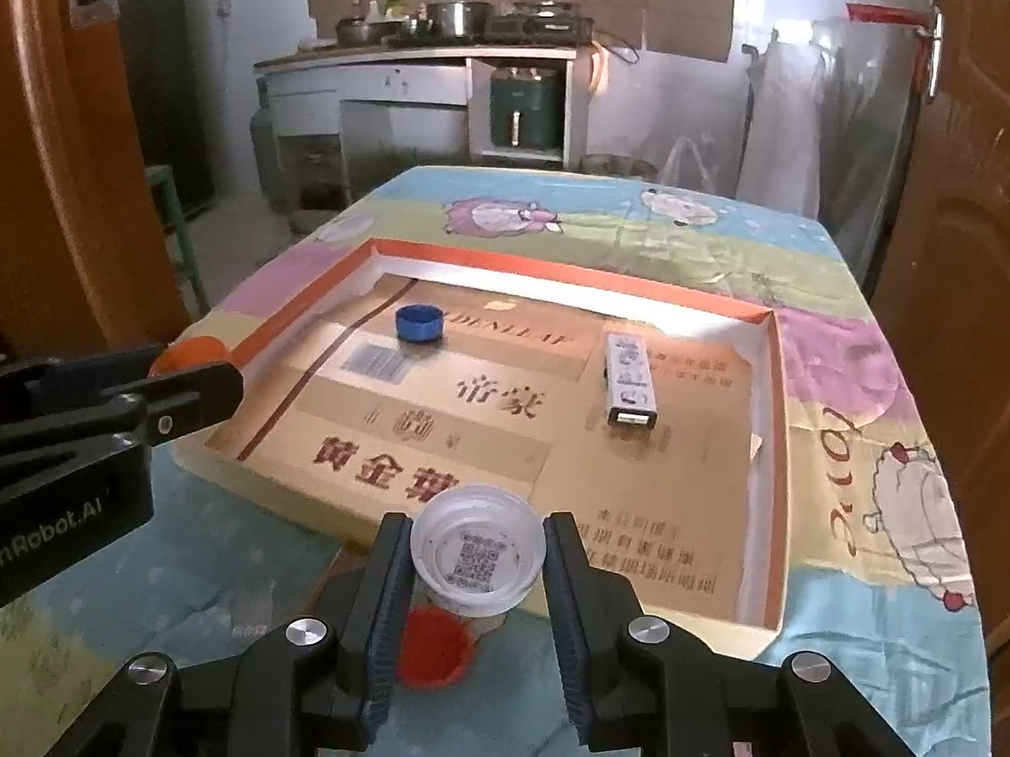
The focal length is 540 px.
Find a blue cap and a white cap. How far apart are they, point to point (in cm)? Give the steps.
Blue cap: at (416, 322), depth: about 32.7 cm
White cap: at (474, 541), depth: about 11.8 cm
Difference across the image: about 8.5 cm
Depth difference = 32.7 - 11.8 = 20.9 cm
Distance = sqrt(difference across the image^2 + depth difference^2) = sqrt(8.5^2 + 20.9^2) = 22.6 cm
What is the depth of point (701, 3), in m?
1.488
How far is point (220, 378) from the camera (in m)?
0.152
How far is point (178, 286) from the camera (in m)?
0.372
